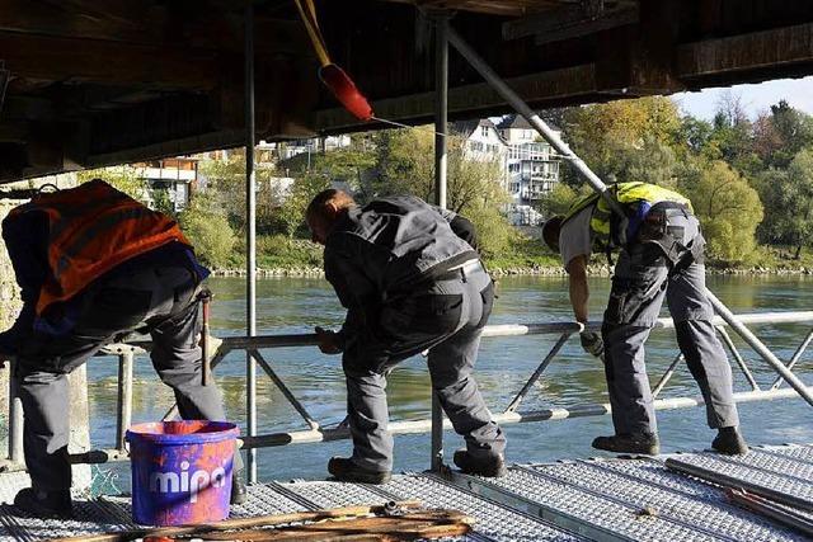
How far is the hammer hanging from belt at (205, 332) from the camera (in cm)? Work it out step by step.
Edge pixels: (205, 294), (205, 385)
Actual size ≈ 36.0 cm
Size in the image = 385 - 294 = 91 px
Focal length ≈ 1240 px
Distance = focal length * actual size / size in the image = 1240 * 36.0 / 91 = 490.5 cm
